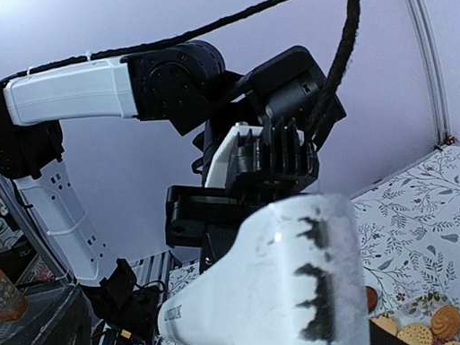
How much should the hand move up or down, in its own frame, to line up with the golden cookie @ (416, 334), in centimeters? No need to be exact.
down 22

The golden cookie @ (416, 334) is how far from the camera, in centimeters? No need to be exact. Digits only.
24

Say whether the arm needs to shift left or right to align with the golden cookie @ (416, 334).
right

